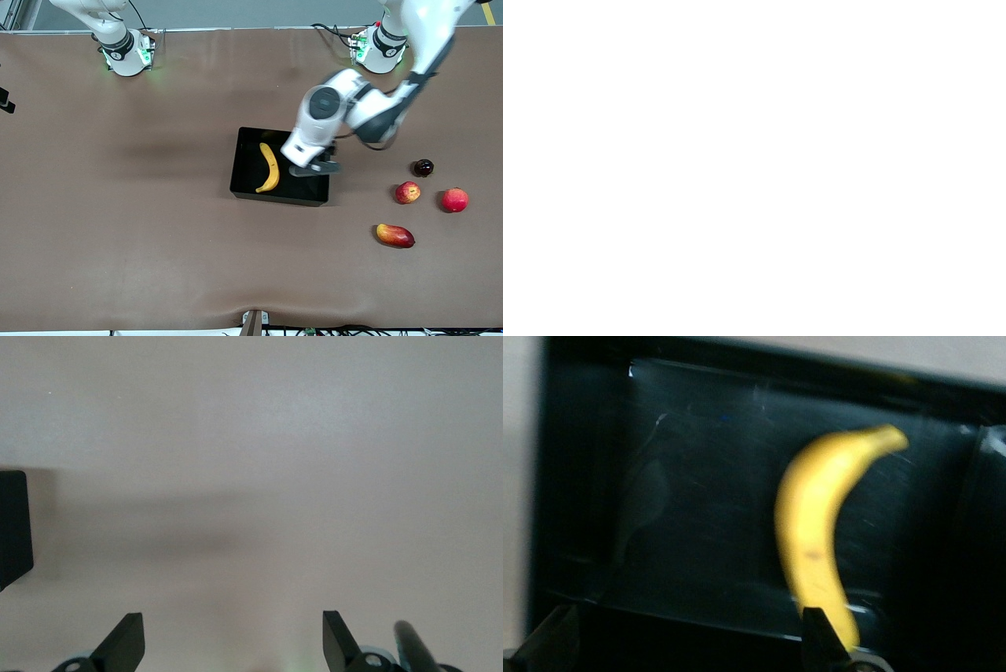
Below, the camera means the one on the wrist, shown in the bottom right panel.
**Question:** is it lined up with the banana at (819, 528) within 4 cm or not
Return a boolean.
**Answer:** false

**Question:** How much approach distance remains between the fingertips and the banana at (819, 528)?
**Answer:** Roughly 11.8 cm.

